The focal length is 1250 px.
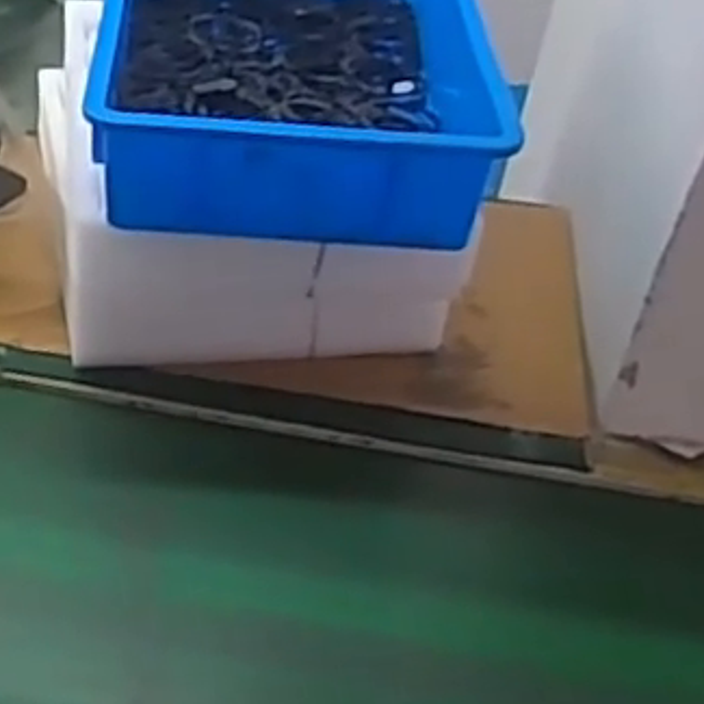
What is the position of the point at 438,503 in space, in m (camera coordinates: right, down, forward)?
(0.059, 0.106, 0.883)

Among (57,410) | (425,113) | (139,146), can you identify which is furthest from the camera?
(425,113)

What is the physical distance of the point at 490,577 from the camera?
874mm

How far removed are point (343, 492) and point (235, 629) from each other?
13.1 cm

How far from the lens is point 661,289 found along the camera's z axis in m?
0.89

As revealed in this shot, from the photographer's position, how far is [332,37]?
3.395 ft

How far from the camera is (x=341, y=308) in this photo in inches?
37.16

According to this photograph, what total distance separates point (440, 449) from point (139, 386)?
22.5 cm

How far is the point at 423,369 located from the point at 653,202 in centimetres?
20.1

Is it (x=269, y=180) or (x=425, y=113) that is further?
(x=425, y=113)

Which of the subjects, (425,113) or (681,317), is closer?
(681,317)

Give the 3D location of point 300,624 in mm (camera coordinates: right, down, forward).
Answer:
(-34, 179, 814)

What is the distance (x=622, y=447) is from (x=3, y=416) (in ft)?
1.48

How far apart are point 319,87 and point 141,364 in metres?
0.25

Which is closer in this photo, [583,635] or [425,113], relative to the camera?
[583,635]

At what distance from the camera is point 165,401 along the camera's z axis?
901 mm

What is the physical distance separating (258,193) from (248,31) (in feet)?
0.88

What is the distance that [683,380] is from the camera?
2.970 feet

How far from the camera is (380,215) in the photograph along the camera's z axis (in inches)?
32.49

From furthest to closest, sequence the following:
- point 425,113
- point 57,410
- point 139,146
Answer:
point 425,113, point 57,410, point 139,146

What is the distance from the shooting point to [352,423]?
939mm

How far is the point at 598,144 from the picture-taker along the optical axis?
108.7 cm

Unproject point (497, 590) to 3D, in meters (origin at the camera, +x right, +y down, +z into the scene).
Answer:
(0.097, 0.163, 0.868)
